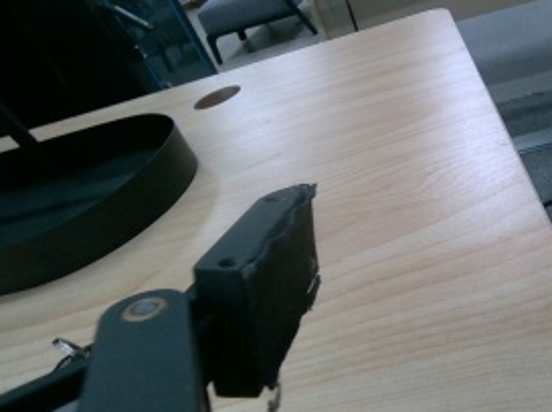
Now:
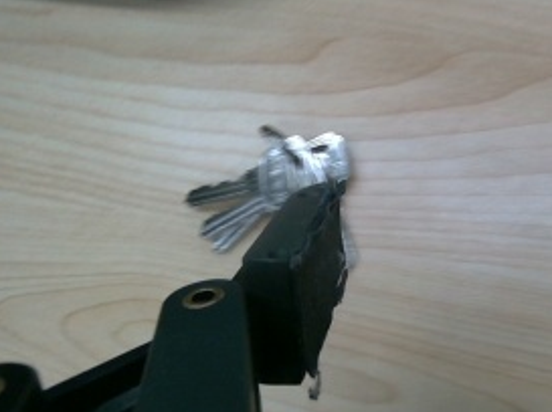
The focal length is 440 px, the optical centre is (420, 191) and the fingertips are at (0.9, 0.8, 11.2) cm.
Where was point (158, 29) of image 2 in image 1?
[22, 309]
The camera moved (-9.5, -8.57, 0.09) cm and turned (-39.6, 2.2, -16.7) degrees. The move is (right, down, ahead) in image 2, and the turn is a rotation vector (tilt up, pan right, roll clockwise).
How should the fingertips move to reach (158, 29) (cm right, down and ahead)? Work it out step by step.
Match in image 1: (22, 309)
Lens distortion: small
Corrected for the turn = (22, 309) rotated by (39.6, -2.2, 16.7) degrees = (-52, -166)
Disparity in x = -52 - 158 = -210 px
Pixels from centre = -52 - 420 = -472 px
Depth = (focal length * move right - pixels from centre * move ahead) / disparity = (440 * (-9.5) - (-472) * 0.09) / (-210) = (-4180 - (-42.48)) / (-210) = -4137.52 / (-210) = 19.7 cm
Right of the camera = (x - centre x) * depth / focal length = (158 - 420) * 19.7 / 440 = -11.7 cm
Down from the camera = (y - centre y) * depth / focal length = (29 - 191) * 19.7 / 440 = -7.3 cm
From the fingertips = (right, down, depth) - fingertips = (-11.7, -7.3, 19.7) - (0.9, 0.8, 11.2) = (-12.6, -8.1, 8.5) cm
Would the fingertips close on that exact spot? no
